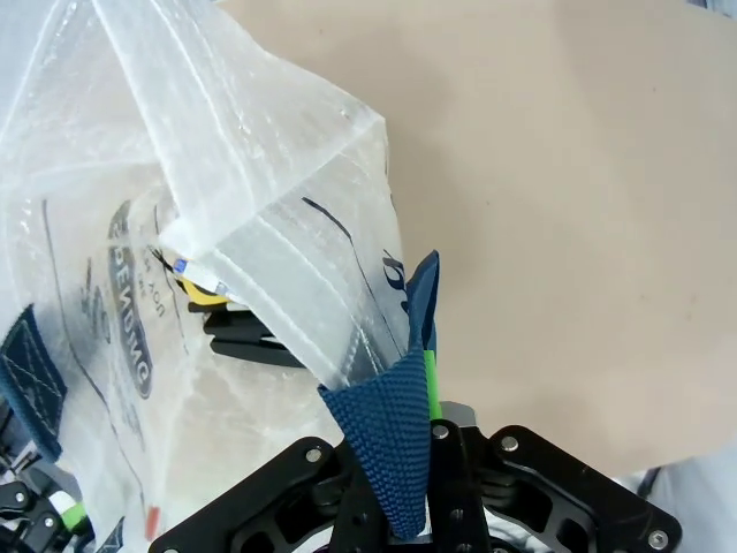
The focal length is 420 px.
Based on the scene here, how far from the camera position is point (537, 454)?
9.3cm

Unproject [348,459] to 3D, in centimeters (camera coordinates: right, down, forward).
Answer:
(-0.3, 4.0, 9.4)

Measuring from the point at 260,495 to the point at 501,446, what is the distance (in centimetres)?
5.9

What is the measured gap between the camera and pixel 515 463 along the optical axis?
0.092 m

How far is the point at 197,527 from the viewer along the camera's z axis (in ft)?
0.243

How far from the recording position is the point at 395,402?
3.57 inches

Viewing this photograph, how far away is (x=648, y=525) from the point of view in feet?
0.213

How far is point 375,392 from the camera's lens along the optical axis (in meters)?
0.089

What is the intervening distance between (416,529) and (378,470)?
0.049ft

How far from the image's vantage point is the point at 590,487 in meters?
0.080

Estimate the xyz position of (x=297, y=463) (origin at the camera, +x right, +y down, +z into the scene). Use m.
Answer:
(-0.015, 0.041, 0.093)

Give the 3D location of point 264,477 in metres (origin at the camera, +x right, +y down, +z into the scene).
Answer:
(-0.023, 0.044, 0.089)

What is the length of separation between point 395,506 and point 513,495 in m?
0.039

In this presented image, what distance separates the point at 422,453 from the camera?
0.088m

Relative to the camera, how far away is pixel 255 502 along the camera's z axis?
3.25 inches

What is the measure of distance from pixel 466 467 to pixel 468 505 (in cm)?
1.2

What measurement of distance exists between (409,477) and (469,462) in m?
0.017
